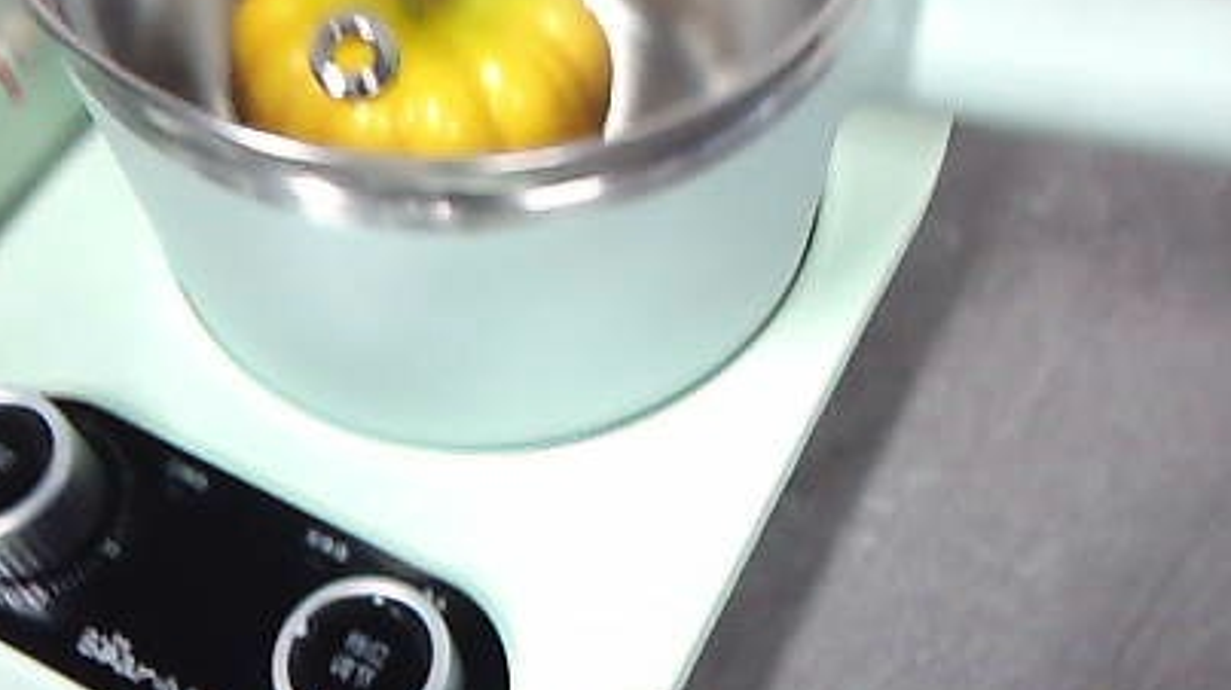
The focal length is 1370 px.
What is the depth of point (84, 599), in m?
0.275
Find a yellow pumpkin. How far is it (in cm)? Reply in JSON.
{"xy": [407, 25], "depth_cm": 27.4}
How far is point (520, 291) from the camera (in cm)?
23.9
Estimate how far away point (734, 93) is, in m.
0.219
